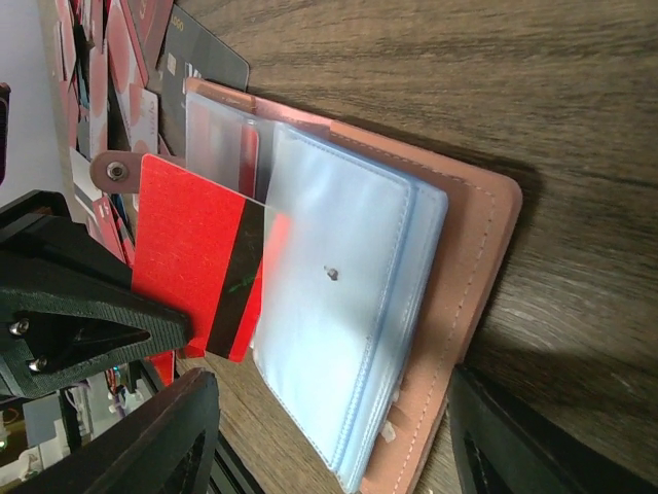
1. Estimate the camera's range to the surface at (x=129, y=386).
around 38.2 centimeters
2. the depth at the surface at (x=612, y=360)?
around 7.2 centimeters
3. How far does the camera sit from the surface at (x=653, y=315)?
around 6.6 centimeters
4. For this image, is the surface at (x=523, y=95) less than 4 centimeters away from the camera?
no
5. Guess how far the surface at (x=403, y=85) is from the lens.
around 9.7 centimeters
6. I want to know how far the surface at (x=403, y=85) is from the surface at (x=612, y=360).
around 7.3 centimeters
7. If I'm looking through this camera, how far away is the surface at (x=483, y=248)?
around 8.6 centimeters
